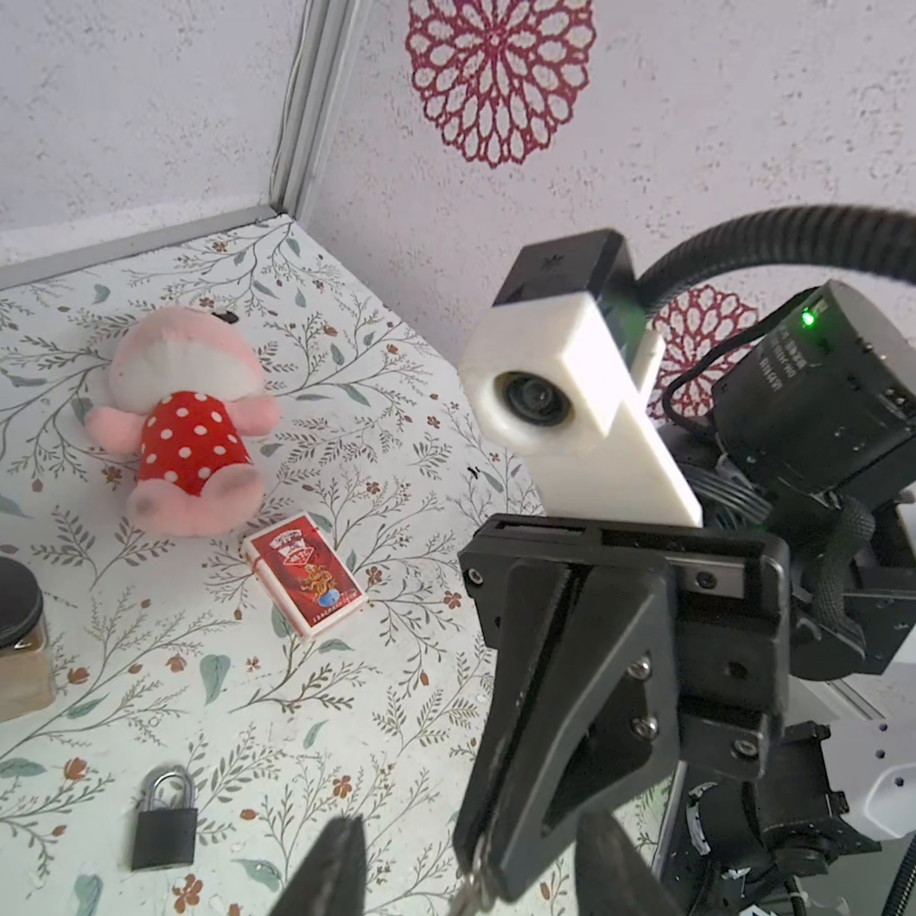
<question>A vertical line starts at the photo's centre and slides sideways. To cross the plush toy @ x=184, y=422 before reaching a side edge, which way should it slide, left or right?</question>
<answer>left</answer>
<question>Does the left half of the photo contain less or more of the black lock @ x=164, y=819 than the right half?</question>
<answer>more</answer>
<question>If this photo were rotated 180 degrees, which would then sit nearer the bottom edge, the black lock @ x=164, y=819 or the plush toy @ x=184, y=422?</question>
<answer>the plush toy</answer>
